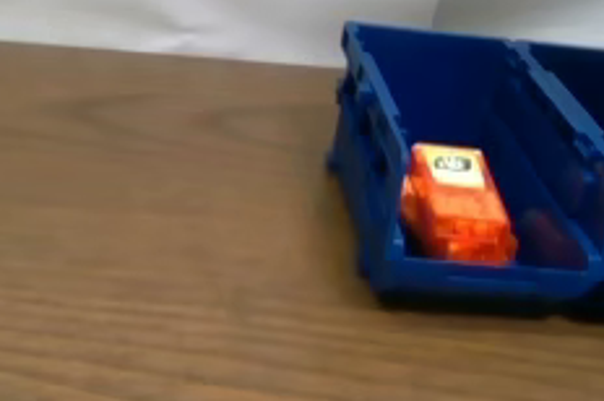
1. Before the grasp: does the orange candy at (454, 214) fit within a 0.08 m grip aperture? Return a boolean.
True
